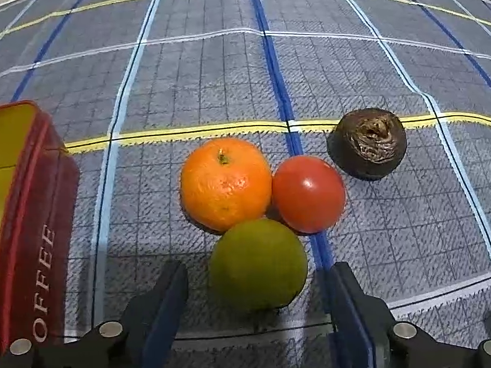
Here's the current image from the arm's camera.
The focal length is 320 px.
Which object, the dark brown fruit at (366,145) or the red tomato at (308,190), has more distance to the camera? The dark brown fruit
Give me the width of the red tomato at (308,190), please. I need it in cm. 3.1 cm
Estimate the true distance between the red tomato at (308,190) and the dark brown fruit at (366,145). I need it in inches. 1.9 in
